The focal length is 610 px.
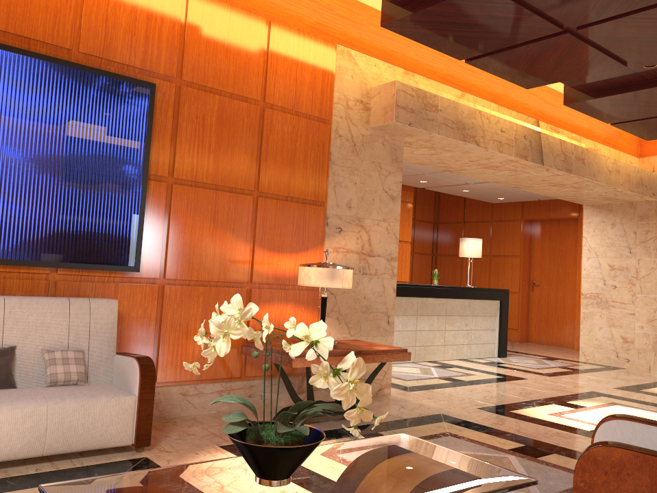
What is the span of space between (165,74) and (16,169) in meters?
1.36

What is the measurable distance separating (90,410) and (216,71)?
2.84 m

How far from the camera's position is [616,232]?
33.9 ft

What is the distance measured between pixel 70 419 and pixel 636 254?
929cm

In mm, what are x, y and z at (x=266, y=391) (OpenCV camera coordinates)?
(-550, 1281, 5433)

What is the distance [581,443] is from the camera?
15.8 feet

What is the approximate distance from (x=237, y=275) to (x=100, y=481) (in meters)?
3.25

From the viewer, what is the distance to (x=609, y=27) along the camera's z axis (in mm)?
4730

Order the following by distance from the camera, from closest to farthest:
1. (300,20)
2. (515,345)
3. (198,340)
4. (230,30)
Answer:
1. (198,340)
2. (230,30)
3. (300,20)
4. (515,345)

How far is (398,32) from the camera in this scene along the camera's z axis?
509cm

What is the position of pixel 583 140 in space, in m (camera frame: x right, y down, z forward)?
(3.81, -1.58, 8.98)

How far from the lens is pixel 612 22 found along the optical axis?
15.2 feet

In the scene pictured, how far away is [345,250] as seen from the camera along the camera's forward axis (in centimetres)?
602

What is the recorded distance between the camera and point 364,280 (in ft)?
20.3

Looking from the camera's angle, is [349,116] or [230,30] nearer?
[230,30]

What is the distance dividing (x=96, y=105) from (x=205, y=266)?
149 cm

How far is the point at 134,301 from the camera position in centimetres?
462

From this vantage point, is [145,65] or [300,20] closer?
[145,65]

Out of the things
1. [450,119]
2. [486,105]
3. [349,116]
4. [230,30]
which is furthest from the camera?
[486,105]

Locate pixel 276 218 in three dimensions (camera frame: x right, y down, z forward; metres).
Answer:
(-0.46, -0.25, 5.44)

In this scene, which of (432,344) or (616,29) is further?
(432,344)

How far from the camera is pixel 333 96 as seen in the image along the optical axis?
5.91 m

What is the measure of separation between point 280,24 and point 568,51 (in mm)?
2571
